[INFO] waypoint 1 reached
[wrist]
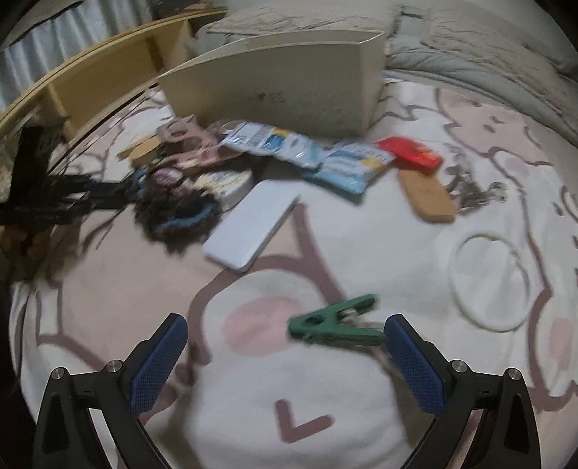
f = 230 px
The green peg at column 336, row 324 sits 114 mm from the camera.
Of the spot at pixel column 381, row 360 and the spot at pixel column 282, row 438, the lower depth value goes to the spot at pixel column 282, row 438.
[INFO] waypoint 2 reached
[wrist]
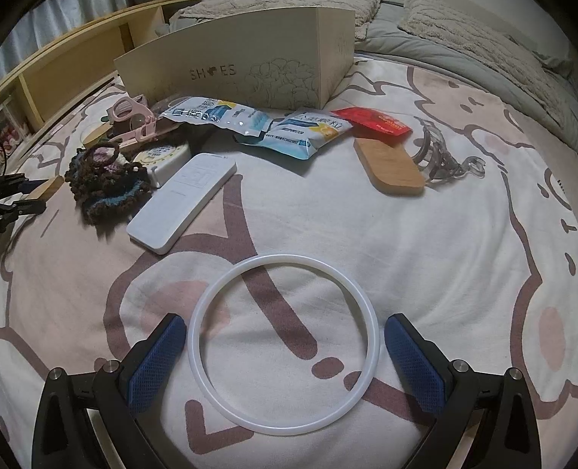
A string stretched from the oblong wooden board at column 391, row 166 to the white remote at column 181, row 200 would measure 139 mm.
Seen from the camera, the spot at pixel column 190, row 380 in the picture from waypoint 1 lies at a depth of 103 mm.
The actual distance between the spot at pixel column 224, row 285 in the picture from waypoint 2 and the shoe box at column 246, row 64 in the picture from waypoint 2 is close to 215 mm.
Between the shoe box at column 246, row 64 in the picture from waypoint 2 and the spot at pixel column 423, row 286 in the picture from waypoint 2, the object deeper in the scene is the shoe box at column 246, row 64 in the picture from waypoint 2.
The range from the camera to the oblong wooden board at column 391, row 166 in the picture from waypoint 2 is 146 mm.
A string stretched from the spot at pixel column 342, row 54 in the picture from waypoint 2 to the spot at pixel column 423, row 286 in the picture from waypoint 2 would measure 302 mm.
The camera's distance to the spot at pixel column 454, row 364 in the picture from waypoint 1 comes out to 59 mm.
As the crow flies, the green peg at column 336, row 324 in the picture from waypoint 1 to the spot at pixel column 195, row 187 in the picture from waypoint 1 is 162 mm.
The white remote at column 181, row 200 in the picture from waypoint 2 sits 133 mm from the camera.
